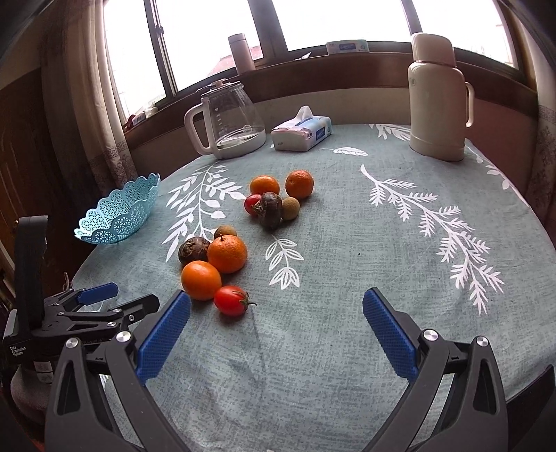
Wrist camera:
A gripper closing on the tomato at pixel [230, 300] needs an opening of about 1.1 in.
The direct distance between the fruits at pixel [229, 243] and the tomato at pixel [230, 300] works out to 2.4 in.
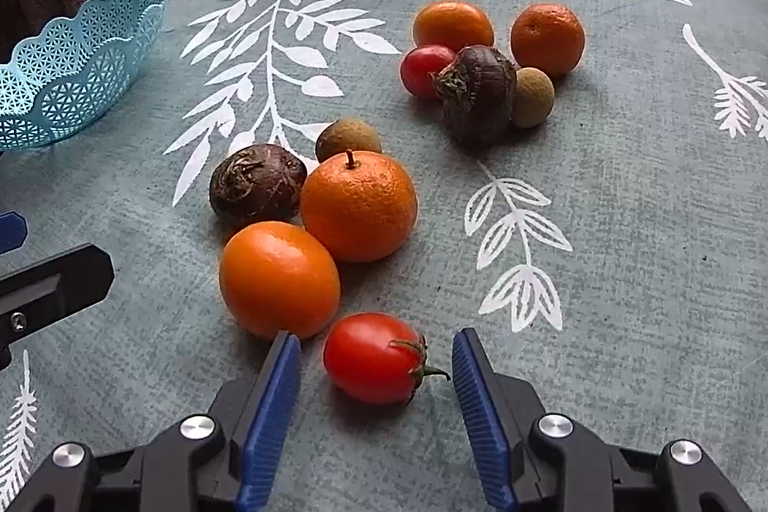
A gripper closing on the small red tomato at pixel [374, 358] needs an opening of about 1.1 in.
The direct distance between the dark round fruit at pixel [256, 185] and the small red tomato at pixel [374, 358] works out to 3.4 in.
